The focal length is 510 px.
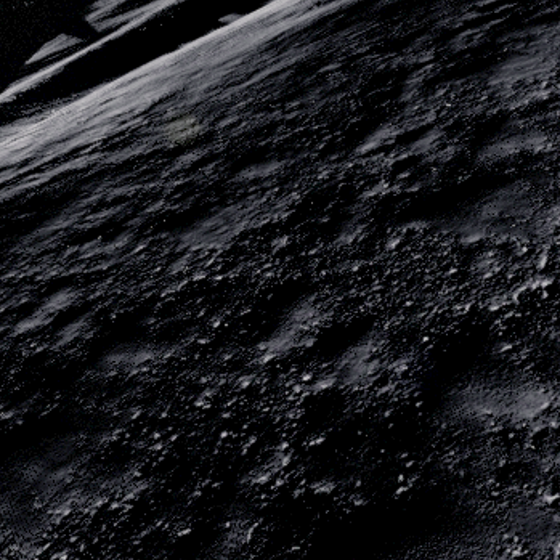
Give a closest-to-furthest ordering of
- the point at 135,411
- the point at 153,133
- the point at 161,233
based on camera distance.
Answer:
the point at 135,411 → the point at 161,233 → the point at 153,133

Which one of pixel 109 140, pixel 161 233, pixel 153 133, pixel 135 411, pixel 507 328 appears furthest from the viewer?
pixel 109 140

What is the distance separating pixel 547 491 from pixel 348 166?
5.39 m

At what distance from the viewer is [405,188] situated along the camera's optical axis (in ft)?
22.8

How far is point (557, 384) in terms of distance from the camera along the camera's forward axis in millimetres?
4236

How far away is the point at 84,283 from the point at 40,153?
880cm

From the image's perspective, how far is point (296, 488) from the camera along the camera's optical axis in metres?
4.41

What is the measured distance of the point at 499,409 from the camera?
13.9 ft

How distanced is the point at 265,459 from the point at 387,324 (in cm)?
177

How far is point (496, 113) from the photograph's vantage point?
761 cm

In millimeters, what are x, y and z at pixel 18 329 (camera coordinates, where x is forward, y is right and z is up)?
(7611, -3814, -677)

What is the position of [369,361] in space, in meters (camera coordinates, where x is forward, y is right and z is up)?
(5.03, 0.86, -0.76)

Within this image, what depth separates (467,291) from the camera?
5255mm

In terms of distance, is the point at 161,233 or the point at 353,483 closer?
the point at 353,483

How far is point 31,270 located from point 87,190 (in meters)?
2.66

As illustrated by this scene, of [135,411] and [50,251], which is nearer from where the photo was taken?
[135,411]

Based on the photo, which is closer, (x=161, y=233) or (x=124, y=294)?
(x=124, y=294)

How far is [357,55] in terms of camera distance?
11.6 metres

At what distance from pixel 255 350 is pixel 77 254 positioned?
15.3 feet

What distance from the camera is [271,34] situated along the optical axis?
16.2 metres

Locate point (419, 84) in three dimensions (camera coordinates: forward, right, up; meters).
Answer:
(9.30, 2.61, 3.71)

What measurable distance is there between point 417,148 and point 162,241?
422 cm

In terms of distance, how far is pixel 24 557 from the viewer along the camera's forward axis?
16.0 feet
